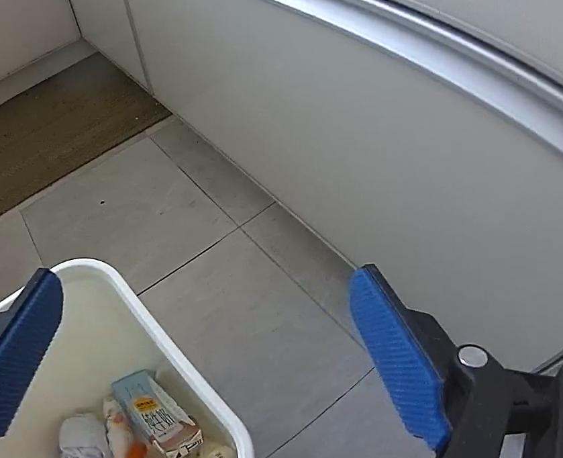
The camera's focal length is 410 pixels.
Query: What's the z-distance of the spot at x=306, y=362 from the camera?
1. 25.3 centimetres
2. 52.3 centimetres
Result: 2.
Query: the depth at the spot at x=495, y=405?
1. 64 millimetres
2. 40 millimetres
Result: 1.
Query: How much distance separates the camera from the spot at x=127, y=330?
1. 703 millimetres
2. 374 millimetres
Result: 2.
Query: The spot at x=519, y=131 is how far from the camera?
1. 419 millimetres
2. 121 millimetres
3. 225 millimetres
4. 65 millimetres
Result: 3.
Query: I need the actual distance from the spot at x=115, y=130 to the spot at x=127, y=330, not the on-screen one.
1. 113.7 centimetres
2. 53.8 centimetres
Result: 2.
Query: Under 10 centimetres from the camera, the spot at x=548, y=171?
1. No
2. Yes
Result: 1.
